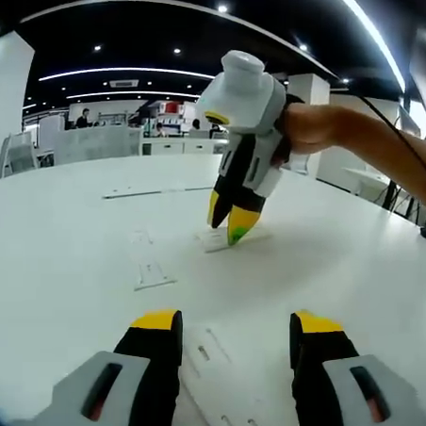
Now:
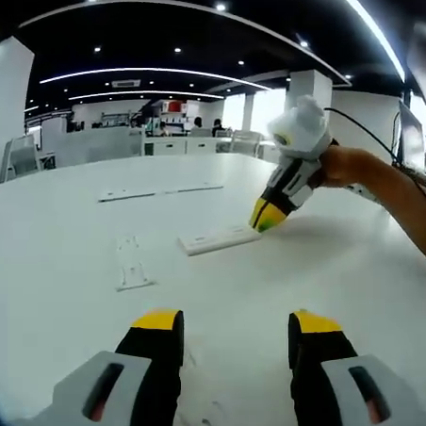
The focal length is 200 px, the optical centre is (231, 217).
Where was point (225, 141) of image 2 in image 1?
[222, 143]
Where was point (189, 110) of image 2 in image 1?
[186, 112]
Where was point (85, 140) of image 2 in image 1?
[82, 139]
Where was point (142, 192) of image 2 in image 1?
[148, 190]
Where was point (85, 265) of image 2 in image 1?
[95, 263]
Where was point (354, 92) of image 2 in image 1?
[353, 97]
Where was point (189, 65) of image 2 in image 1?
[187, 66]
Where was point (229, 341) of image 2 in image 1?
[260, 337]
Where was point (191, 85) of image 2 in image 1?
[189, 86]
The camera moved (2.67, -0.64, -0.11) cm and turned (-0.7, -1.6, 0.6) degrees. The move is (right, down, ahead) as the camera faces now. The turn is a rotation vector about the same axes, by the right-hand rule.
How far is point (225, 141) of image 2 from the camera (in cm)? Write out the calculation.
In image 1: (222, 143)
Lens distortion: small
Without the rotation = (222, 143) rotated by (0.7, 1.6, -0.6) degrees = (227, 140)
Shift in x = 227 - 225 = 2 px, too small to triangulate
Depth by eye ~ 259.5 cm
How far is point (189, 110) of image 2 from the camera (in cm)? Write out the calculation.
In image 1: (186, 112)
Lens distortion: too large to triangulate
Depth by eye ~ 564.1 cm
